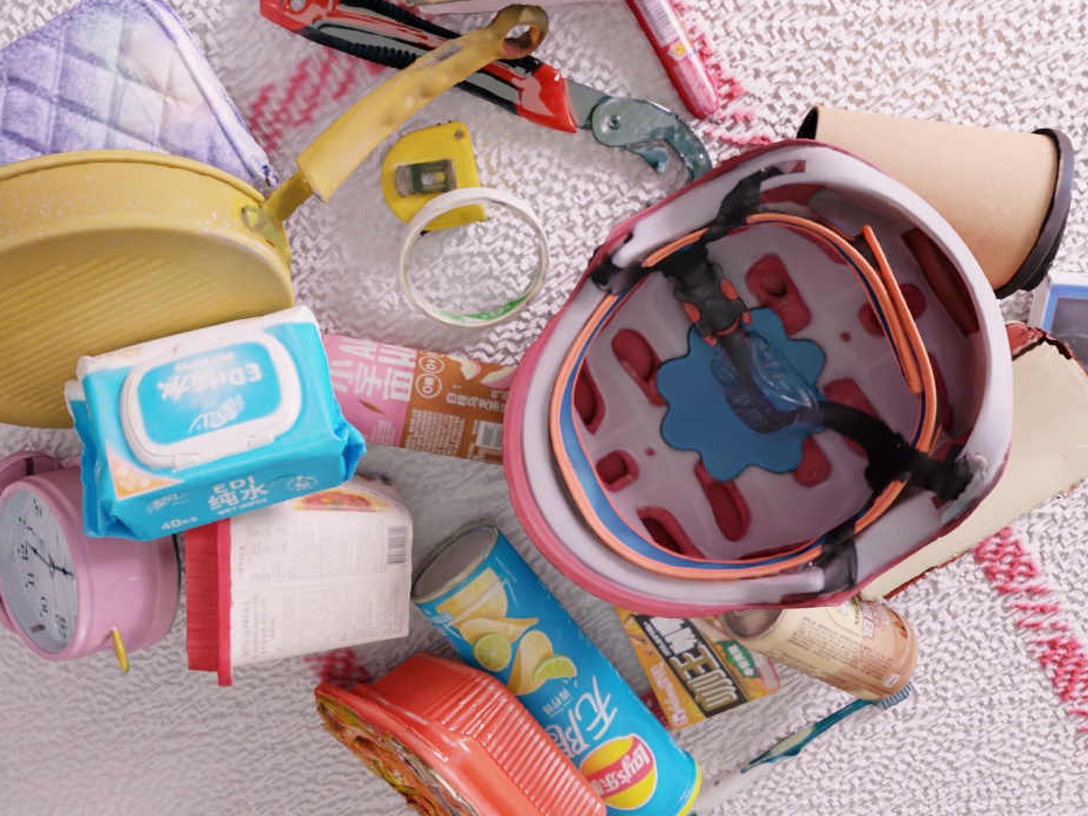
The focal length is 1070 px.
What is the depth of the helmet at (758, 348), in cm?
55.7
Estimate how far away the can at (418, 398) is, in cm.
61.7
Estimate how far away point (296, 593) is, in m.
0.561
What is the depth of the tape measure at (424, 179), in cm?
60.0
